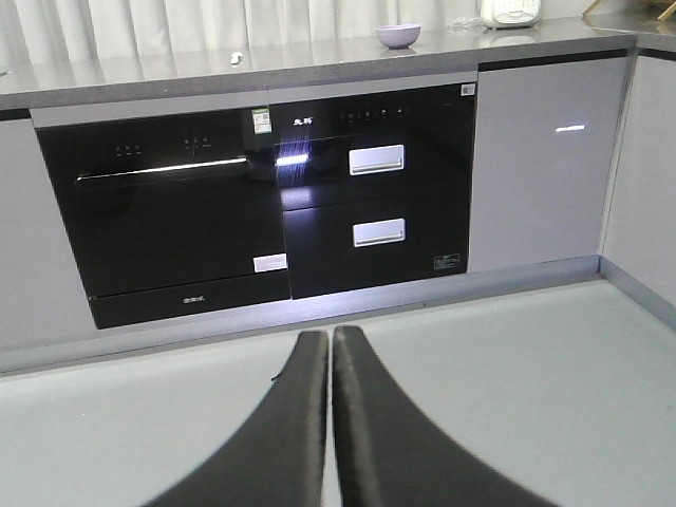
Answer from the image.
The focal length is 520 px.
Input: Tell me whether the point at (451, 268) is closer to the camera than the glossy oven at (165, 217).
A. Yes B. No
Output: B. No
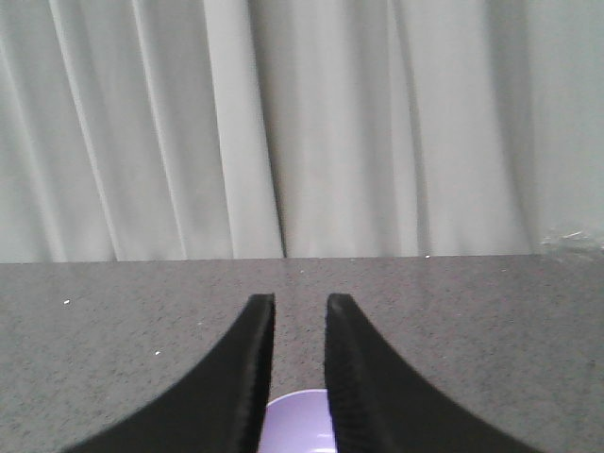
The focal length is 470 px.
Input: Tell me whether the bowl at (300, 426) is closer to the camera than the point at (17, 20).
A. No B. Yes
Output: B. Yes
